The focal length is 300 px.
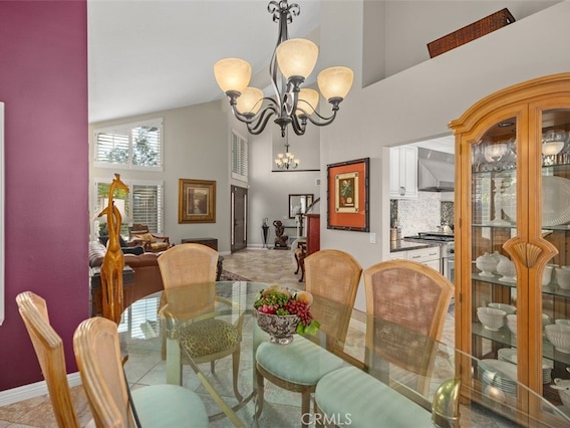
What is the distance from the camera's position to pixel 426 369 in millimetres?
1506

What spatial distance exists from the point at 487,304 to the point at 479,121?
1216 millimetres

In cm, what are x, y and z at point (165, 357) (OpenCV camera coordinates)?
(-65, 77, 158)

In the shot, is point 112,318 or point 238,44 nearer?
point 112,318

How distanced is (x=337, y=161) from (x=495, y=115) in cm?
191

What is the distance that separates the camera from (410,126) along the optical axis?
2.87 metres

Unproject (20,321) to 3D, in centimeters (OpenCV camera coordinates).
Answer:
(-184, 74, 199)

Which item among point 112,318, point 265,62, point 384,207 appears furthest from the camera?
point 265,62

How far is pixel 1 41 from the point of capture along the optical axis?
1.88 meters

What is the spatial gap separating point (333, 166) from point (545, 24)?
2139 millimetres

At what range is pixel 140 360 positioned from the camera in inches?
58.0

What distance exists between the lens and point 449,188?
177 inches

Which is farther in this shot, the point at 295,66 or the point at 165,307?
the point at 165,307

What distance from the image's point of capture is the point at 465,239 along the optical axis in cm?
209

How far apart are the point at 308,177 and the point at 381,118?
7.59 meters

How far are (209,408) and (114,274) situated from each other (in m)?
1.84

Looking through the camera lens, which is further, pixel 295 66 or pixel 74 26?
pixel 74 26

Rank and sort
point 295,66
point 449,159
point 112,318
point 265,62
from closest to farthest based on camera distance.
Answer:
point 295,66 < point 112,318 < point 449,159 < point 265,62

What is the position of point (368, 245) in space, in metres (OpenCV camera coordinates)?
(0.91, 0.34, 3.30)

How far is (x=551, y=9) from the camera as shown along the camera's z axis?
6.49 feet

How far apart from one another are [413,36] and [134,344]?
378 centimetres

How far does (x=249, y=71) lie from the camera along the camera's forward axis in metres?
2.02

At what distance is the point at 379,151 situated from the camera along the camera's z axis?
319 centimetres
